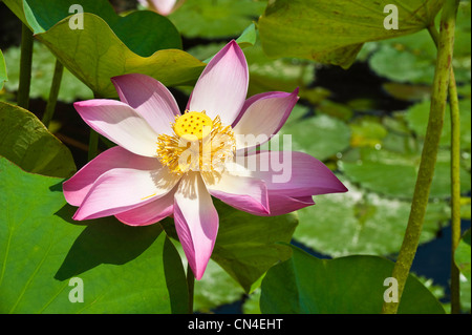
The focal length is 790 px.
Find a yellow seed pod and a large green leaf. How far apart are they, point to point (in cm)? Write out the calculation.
Yellow seed pod: pixel (193, 125), depth ≈ 58.0 cm
Large green leaf: pixel (338, 287), depth ≈ 63.6 cm
Gap in the image plane ≈ 17.0 cm
Depth gap = 63.6 - 58.0 = 5.6 cm
Total distance = √(gap in the image plane² + depth gap²) = √(17.0² + 5.6²) = 17.9 cm
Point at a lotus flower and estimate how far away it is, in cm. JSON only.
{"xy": [193, 156], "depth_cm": 58.8}
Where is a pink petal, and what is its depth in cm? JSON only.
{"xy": [292, 173], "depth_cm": 56.0}
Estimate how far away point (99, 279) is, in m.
0.55
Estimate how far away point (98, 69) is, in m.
0.60
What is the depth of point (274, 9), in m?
0.64
